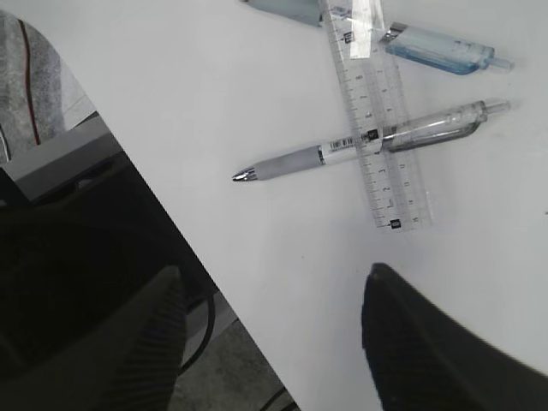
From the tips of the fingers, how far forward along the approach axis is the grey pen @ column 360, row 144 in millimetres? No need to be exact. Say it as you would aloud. one hundred fifteen millimetres
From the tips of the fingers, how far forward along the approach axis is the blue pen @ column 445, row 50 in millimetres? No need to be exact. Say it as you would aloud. one hundred fourteen millimetres
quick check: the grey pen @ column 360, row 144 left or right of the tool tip right
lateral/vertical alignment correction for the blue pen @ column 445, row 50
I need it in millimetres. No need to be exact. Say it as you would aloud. eighty-seven millimetres to the right and forty-nine millimetres up
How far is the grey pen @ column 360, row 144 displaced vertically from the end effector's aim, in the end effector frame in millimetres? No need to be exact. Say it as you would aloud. two millimetres up
